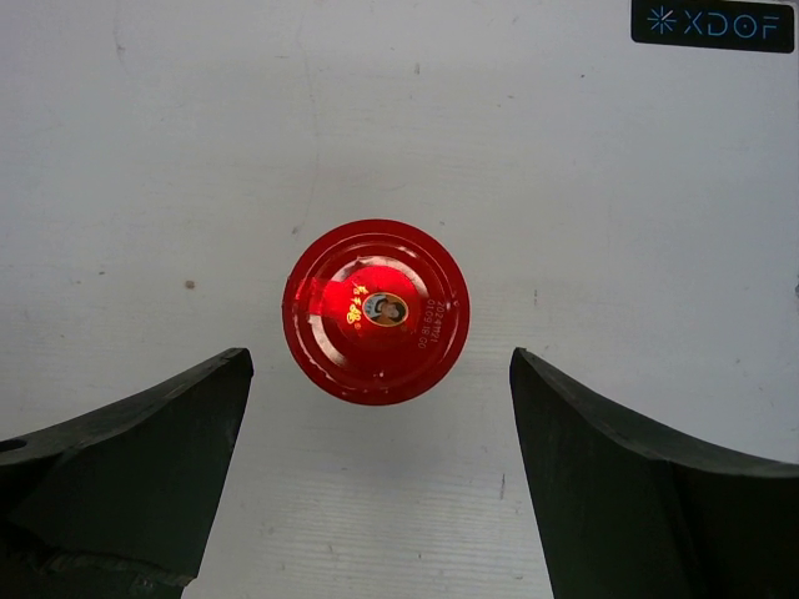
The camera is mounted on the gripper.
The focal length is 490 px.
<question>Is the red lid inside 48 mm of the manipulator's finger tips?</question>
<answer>Yep</answer>
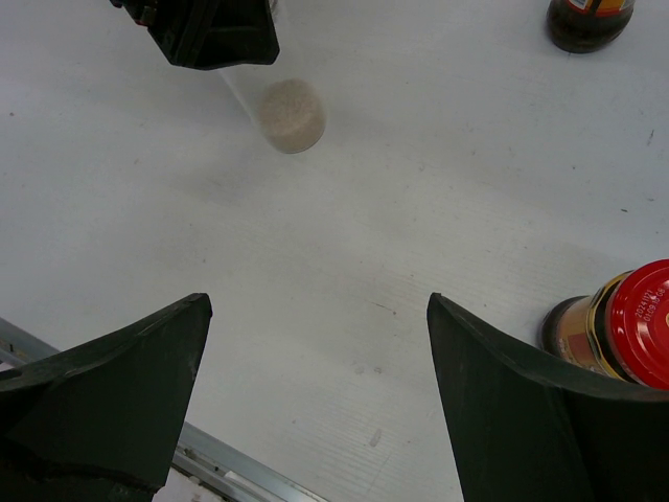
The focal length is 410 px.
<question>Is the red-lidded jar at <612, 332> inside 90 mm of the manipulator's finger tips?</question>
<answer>Nope</answer>
